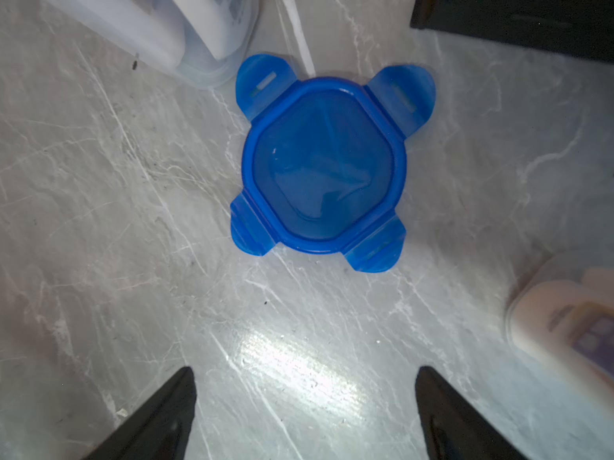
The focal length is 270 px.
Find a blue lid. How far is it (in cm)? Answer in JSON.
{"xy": [330, 128], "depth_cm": 13.9}
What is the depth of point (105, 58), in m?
0.160
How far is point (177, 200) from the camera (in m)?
0.163
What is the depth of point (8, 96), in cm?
17.2
